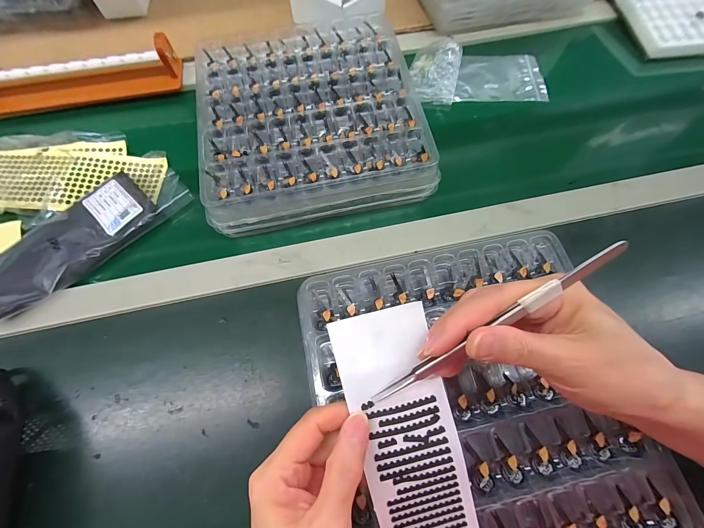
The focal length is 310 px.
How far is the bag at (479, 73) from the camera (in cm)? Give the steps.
Endpoints: (409, 73), (539, 69)
Real size ≈ 19.5 cm
Apparent size = √((539 - 409)² + (73 - 69)²) = 130 px
Distance from the camera = focal length × real size / apparent size = 310 × 19.5 / 130 = 46.5 cm
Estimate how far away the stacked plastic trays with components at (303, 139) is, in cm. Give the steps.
Endpoints: (199, 190), (436, 143)
Real size ≈ 30.2 cm
Apparent size = √((436 - 199)² + (190 - 143)²) = 242 px
Distance from the camera = focal length × real size / apparent size = 310 × 30.2 / 242 = 38.7 cm
